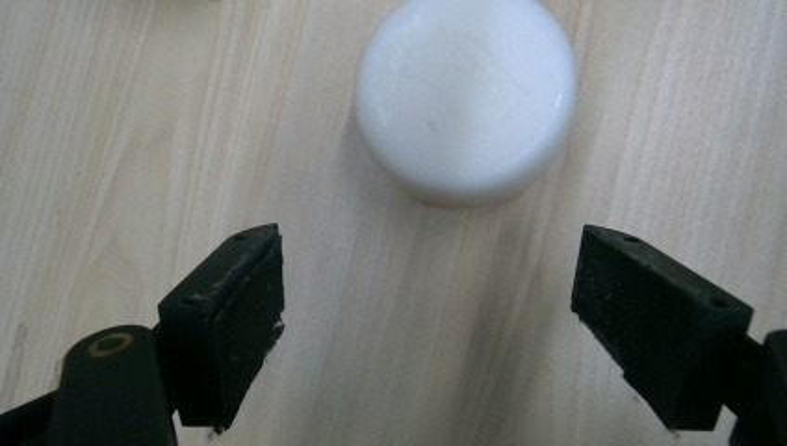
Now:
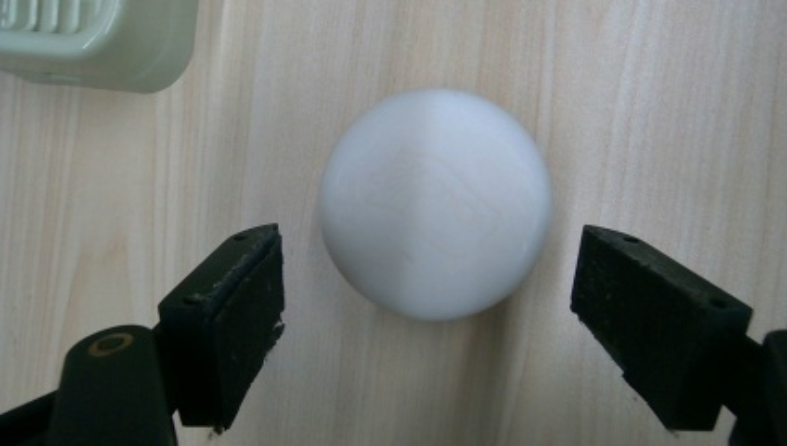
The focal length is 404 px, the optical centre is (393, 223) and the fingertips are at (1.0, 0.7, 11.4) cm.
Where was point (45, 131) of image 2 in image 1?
[122, 27]
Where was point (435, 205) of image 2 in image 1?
[465, 79]
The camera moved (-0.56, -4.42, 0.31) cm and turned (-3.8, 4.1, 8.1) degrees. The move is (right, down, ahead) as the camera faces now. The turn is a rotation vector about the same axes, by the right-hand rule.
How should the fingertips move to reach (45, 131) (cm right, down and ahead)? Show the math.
In image 1: (122, 27)
Lens distortion: small
With the camera's turn undone = (122, 27) rotated by (3.8, -4.1, -8.1) degrees = (38, 27)
Parallax in y = 27 − 131 = -104 px
Pixels from centre = 27 − 223 = -196 px
Depth = (focal length × move down − pixels from centre × move ahead) ÷ parallax = (404 × (-4.42) − (-196) × 0.31) ÷ (-104) = (-1785.68 − (-60.76)) ÷ (-104) = -1724.92 ÷ (-104) = 16.6 cm
Right of the camera ≈ -14.5 cm
Down from the camera ≈ -3.8 cm
Offset = (right, down, depth) − fingertips = (-14.5, -3.8, 16.6) − (1.0, 0.7, 11.4) = (-15.5, -4.5, 5.2) cm
If I closed now, would that point be between the fingertips? no
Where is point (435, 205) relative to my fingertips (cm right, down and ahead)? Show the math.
In image 1: (465, 79)
Lens distortion: small
With the camera's turn undone = (465, 79) rotated by (3.8, -4.1, -8.1) degrees = (414, 43)
Parallax in y = 43 − 205 = -162 px
Pixels from centre = 43 − 223 = -180 px
Depth = (focal length × move down − pixels from centre × move ahead) ÷ parallax = (404 × (-4.42) − (-180) × 0.31) ÷ (-162) = (-1785.68 − (-55.8)) ÷ (-162) = -1729.88 ÷ (-162) = 10.7 cm
Right of the camera = (x − centre x) × depth ÷ focal length = (435 − 393) × 10.7 ÷ 404 = 1.1 cm
Down from the camera = (y − centre y) × depth ÷ focal length = (205 − 223) × 10.7 ÷ 404 = -0.5 cm
Offset = (right, down, depth) − fingertips = (1.1, -0.5, 10.7) − (1.0, 0.7, 11.4) = (0.1, -1.2, -0.7) cm
If I closed now, would that point be between the fingertips? maybe
